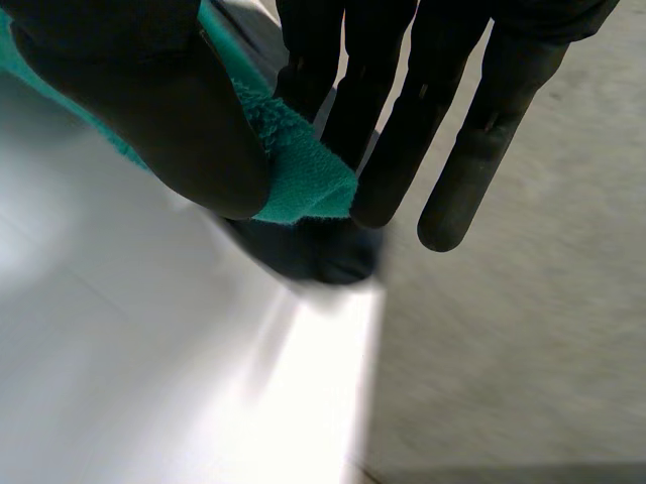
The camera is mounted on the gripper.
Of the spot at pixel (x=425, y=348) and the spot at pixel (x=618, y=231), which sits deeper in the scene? the spot at pixel (x=425, y=348)
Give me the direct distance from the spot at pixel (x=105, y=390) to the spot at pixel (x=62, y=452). roughly 2.4 cm
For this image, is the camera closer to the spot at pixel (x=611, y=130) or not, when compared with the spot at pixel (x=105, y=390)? nope
